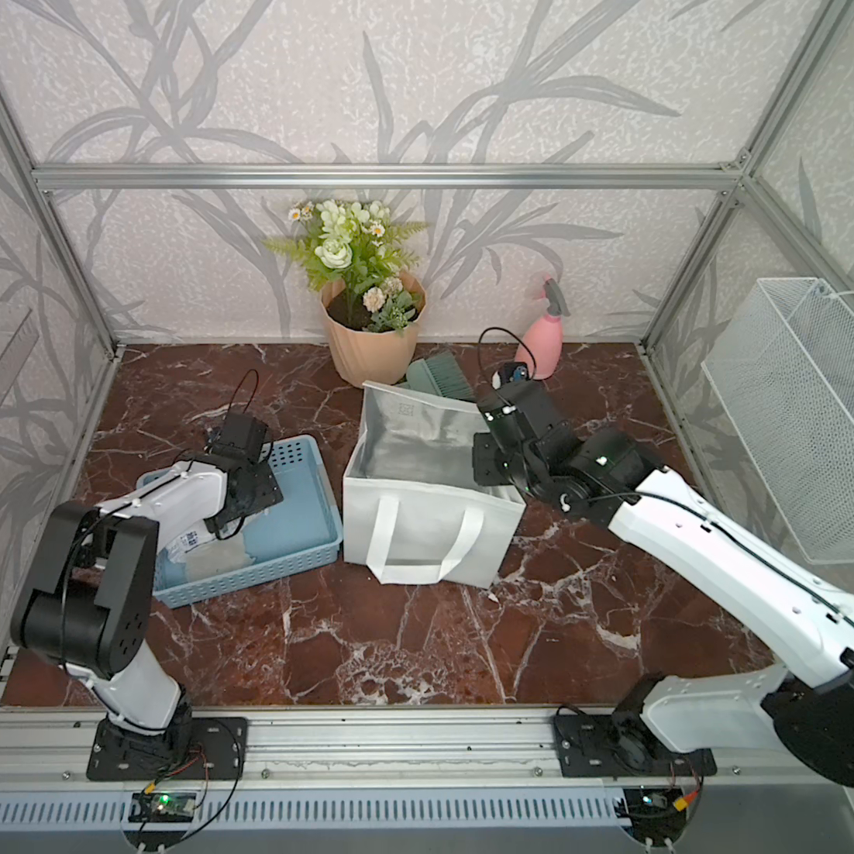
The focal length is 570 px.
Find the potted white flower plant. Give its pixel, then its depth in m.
(371, 302), 1.032 m
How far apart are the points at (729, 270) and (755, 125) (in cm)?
24.4
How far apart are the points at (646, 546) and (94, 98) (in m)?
0.96
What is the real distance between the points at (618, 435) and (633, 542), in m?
0.10
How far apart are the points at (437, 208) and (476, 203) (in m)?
0.07
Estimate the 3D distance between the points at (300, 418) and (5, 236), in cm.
58.2
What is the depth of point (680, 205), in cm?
103.5
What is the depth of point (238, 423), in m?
0.78
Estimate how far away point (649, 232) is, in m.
1.08
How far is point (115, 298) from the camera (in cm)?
118.5
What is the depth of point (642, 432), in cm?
109.3
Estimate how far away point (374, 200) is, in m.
1.01
